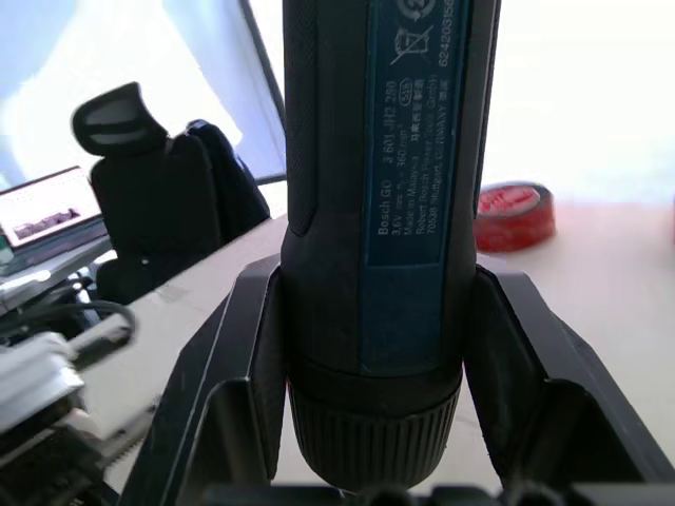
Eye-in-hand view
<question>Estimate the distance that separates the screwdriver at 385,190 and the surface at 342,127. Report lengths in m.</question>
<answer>0.012 metres</answer>
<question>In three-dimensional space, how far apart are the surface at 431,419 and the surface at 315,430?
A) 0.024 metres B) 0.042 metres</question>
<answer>A</answer>
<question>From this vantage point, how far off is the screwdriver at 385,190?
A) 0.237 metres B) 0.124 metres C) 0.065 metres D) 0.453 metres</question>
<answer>C</answer>
